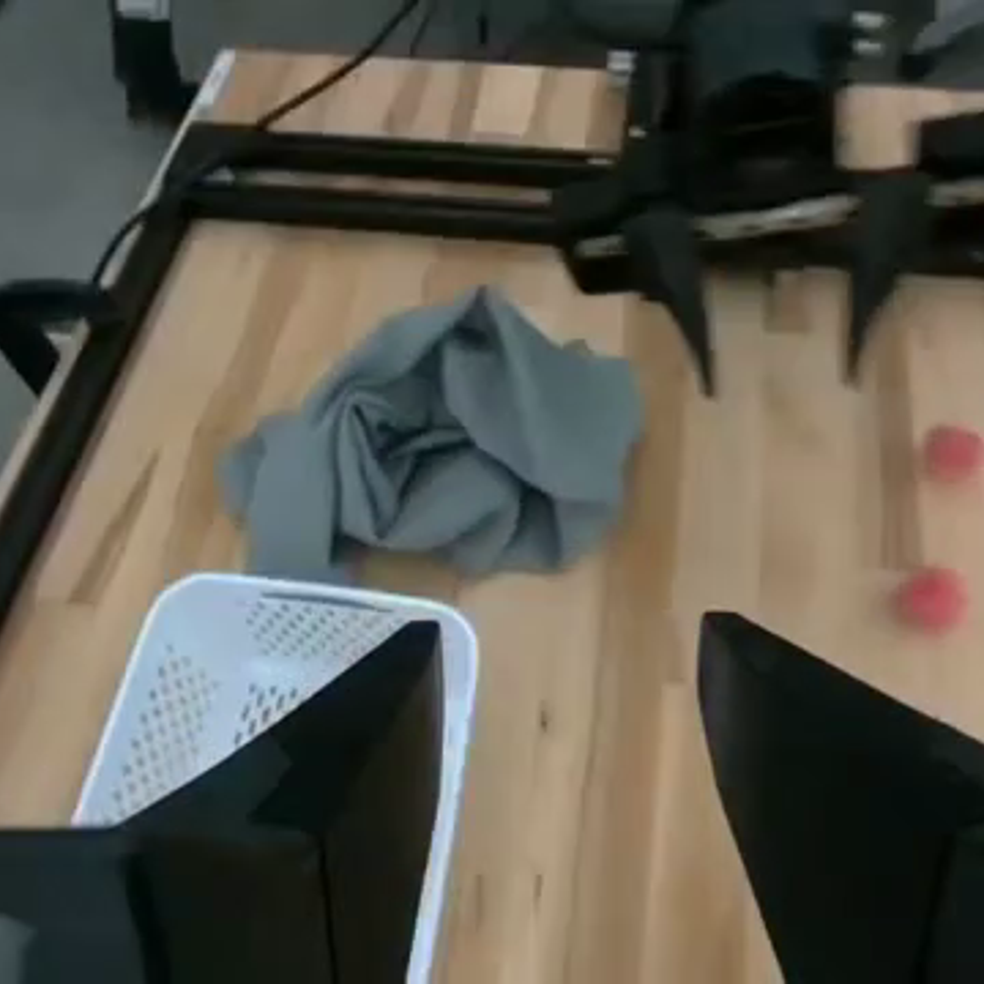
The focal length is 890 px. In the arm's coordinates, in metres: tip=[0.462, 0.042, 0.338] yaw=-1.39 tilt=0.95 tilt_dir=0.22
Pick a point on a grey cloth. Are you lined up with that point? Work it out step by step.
Grey cloth: at (449, 452)
Going straight down, the gripper lands at: (553, 974)
Gap right in the picture ≈ -0.048 m
Gap up in the picture ≈ 0.255 m
Picture right, in the arm's axes = (cos(yaw), sin(yaw)) = (cos(-1.39), sin(-1.39)) = (0.180, -0.984)
Picture up, in the arm's axes = (-sin(yaw), cos(yaw)) = (0.984, 0.180)
Move = gap right · picture right + gap up · picture up = -0.048 · (0.180, -0.984) + 0.255 · (0.984, 0.180) = (0.242, 0.093) m
Goal = tip + move = (0.462, 0.042) + (0.242, 0.093) = (0.704, 0.135) m
Length of the move = √(0.242² + 0.093²) = 0.259 m
Lined up (within 0.02 m)? 0.259 ≥ 0.02, so no
